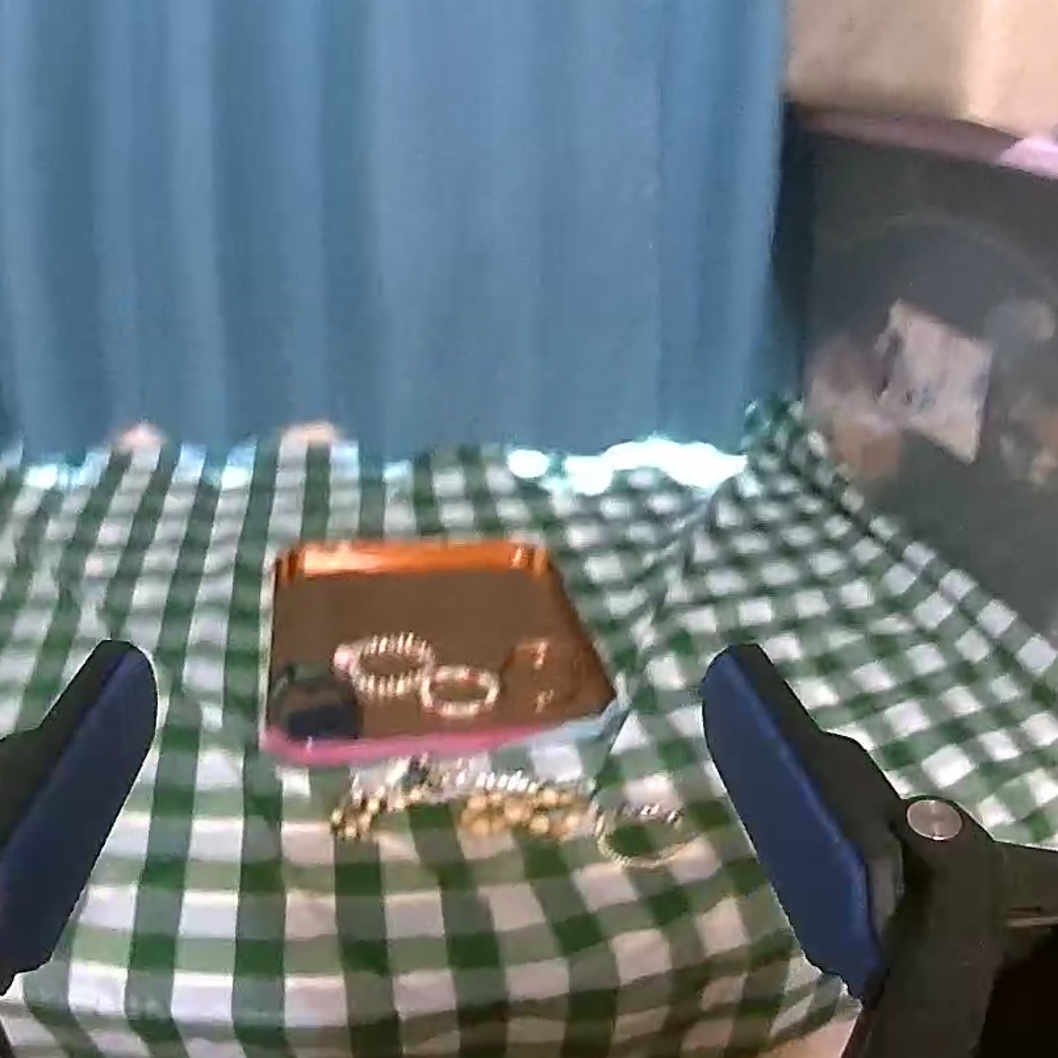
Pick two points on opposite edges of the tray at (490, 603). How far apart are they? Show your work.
True size ≈ 25.8 cm
Opposite edges: (270, 653), (596, 650)
Size in the image = √((596 − 270)² + (653 − 650)²) = 326 px
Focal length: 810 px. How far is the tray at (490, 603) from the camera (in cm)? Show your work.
Distance = focal length × true size ÷ size in the image = 810 × 25.8 ÷ 326 = 64.1 cm
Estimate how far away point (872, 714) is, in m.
0.526
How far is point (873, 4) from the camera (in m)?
0.560
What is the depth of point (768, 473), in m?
0.908
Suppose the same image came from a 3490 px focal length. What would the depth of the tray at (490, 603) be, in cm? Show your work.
Distance = focal length × true size ÷ size in the image = 3490 × 25.8 ÷ 326 = 276.2 cm
